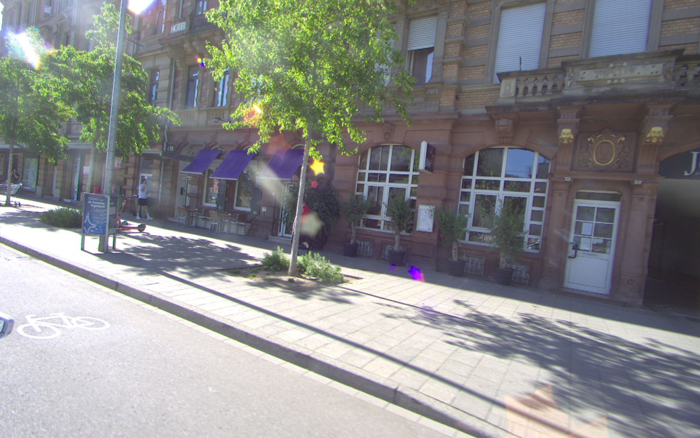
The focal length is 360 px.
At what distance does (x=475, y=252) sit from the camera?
10633 millimetres

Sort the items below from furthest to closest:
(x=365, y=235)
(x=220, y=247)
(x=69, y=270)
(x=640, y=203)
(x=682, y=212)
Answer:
1. (x=682, y=212)
2. (x=365, y=235)
3. (x=220, y=247)
4. (x=640, y=203)
5. (x=69, y=270)

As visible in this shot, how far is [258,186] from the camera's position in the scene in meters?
15.0

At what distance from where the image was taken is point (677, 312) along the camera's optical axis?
8.54 m

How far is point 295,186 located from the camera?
12.2 meters

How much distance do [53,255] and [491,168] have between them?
50.1ft

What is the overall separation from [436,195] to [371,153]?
15.6 ft

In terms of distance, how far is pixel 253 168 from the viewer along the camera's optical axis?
15816 mm

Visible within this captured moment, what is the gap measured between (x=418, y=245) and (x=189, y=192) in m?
13.4

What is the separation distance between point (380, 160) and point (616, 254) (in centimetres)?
916

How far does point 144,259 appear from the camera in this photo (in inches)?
313

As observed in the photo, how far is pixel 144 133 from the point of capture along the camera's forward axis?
1367cm

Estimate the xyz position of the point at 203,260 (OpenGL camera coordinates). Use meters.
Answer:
(-3.54, -0.72, -8.58)

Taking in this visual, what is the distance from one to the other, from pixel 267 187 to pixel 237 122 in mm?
6392

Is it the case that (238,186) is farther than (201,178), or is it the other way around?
(201,178)

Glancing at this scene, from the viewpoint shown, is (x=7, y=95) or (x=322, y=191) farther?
(x=7, y=95)

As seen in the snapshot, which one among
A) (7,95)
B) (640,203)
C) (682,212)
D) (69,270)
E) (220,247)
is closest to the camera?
(69,270)

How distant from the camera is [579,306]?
7940mm

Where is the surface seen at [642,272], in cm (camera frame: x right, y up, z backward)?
(684, -98, -845)

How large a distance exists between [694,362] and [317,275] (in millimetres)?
6332

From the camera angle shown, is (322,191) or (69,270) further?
(322,191)

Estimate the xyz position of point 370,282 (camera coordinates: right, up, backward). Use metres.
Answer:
(0.41, -1.14, -7.98)

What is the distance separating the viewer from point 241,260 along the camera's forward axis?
912cm
